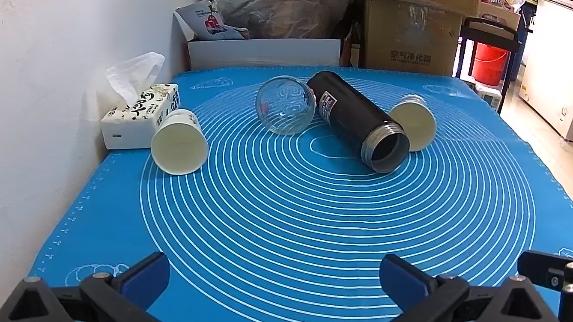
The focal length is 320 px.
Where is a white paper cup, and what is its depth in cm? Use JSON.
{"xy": [179, 144], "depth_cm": 36.5}
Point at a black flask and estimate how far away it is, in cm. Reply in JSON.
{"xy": [361, 120], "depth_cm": 36.6}
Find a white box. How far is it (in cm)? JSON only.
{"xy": [262, 52], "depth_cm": 69.1}
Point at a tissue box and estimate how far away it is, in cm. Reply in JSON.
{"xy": [138, 114], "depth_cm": 41.0}
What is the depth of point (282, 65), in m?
0.702
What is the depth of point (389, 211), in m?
0.322
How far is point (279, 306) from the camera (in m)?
0.242
